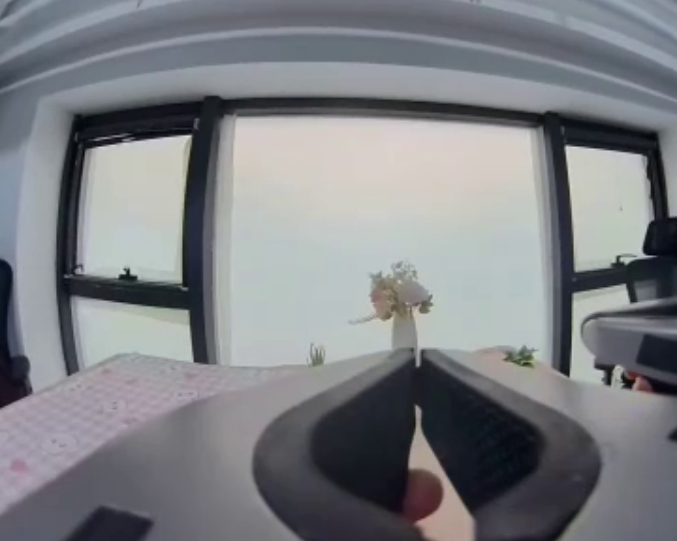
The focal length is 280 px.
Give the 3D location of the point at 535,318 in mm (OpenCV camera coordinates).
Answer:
(959, 285, 1222)

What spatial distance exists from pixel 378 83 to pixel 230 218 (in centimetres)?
89.8

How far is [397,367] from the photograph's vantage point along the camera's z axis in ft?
0.338

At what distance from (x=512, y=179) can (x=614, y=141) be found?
2.472ft

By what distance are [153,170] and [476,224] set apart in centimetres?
161.9

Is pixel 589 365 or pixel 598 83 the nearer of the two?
pixel 598 83

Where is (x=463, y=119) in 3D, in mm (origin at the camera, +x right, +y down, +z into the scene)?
(576, -721, 1133)

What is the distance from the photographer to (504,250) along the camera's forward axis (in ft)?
3.968

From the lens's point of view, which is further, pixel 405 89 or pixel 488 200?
pixel 488 200

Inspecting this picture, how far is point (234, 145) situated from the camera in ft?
4.220

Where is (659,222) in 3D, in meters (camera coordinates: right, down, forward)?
(1.375, -0.135, 0.734)

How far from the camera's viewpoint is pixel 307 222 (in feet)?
4.239

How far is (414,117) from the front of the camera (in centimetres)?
117.5

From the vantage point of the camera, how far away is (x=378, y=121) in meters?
1.213

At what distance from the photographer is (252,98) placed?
3.975ft

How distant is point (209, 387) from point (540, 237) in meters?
1.489

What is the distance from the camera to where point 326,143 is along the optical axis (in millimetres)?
1251

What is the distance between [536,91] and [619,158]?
33.10 inches

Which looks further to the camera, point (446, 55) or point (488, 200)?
point (488, 200)

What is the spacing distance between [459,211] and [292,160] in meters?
0.821

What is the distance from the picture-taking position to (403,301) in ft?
2.404
